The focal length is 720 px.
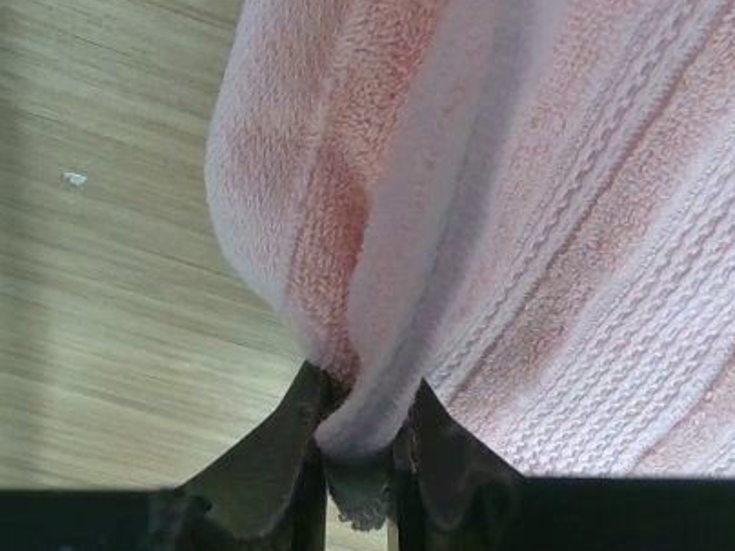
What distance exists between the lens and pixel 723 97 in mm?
113

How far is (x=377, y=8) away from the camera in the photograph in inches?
4.28

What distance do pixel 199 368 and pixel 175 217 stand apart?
0.038 metres

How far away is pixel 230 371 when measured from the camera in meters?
0.156

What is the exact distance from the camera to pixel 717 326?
0.457 ft

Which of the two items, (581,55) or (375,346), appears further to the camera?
(375,346)

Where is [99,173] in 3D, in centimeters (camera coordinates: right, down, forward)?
(-4.8, -1.8, 12.9)

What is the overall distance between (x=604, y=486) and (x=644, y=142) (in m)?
0.096

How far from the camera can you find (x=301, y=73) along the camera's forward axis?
4.54 inches

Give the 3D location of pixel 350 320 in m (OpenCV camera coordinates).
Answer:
(-0.003, 0.009, 0.141)

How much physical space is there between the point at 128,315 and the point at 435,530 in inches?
4.08

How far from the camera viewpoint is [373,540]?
19.1cm

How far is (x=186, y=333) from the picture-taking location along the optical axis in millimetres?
150

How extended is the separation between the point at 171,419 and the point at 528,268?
0.089 meters

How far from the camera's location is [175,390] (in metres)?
0.160

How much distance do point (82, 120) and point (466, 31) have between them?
0.217ft

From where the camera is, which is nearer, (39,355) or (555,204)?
(555,204)

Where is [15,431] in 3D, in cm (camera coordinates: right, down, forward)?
(-8.5, 3.8, 17.2)

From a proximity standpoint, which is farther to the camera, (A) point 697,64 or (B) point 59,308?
(B) point 59,308

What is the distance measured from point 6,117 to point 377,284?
0.235 ft

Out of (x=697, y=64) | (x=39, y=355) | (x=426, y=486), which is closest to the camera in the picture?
(x=426, y=486)

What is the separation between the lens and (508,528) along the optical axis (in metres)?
0.039

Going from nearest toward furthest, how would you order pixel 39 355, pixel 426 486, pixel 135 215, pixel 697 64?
pixel 426 486, pixel 697 64, pixel 135 215, pixel 39 355
